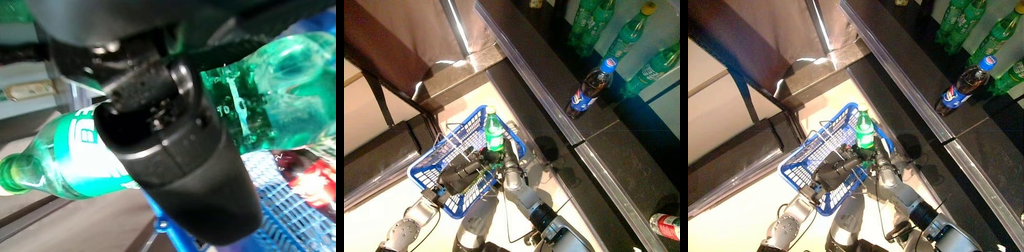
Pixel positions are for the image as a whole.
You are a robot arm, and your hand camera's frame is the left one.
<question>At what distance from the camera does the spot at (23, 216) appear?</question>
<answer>515 mm.</answer>
